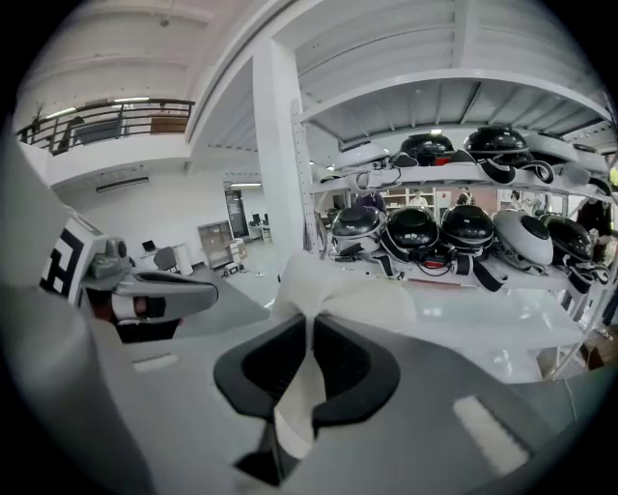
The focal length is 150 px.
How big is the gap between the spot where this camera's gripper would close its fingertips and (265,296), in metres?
2.54

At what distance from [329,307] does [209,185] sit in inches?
177.07

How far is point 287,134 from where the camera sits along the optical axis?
2.270 feet

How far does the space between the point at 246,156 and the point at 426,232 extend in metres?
3.61

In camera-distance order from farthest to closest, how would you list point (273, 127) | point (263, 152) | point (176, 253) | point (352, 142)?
point (176, 253) → point (352, 142) → point (263, 152) → point (273, 127)

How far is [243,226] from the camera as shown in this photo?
5069 millimetres

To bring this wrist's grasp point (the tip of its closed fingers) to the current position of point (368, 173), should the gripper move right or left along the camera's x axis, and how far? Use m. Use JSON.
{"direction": "right", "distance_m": 0.243}

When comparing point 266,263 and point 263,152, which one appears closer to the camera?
point 263,152

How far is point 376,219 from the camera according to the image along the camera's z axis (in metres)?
0.76

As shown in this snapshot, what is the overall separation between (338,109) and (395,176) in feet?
1.63

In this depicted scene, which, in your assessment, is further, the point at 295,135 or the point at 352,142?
the point at 352,142

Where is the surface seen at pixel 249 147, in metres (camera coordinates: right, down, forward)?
(-1.352, -2.116, 2.723)

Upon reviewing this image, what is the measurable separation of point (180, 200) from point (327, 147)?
3.87 meters

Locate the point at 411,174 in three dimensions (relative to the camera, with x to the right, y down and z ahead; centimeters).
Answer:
(37.4, -25.9, 45.1)

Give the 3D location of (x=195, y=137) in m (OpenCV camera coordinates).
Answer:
(-1.737, -1.595, 1.552)

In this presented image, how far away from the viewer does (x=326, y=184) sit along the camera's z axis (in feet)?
2.25

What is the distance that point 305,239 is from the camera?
2.814 feet

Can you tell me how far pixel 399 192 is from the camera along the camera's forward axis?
3963mm

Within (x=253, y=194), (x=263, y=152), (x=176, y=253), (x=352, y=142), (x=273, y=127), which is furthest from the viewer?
(x=253, y=194)

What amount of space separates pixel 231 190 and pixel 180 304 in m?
5.54

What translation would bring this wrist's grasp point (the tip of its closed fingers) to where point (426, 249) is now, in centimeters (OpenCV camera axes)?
(51.3, -2.7, 44.0)

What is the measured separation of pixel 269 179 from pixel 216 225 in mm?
3673

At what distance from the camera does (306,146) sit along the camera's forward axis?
728 mm

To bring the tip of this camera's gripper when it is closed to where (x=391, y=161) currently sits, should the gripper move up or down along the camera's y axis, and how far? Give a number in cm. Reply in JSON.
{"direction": "up", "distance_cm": 39.3}

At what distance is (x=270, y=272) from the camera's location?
3.26 m

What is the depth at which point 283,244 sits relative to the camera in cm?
87.8

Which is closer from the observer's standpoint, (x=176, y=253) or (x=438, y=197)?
(x=176, y=253)
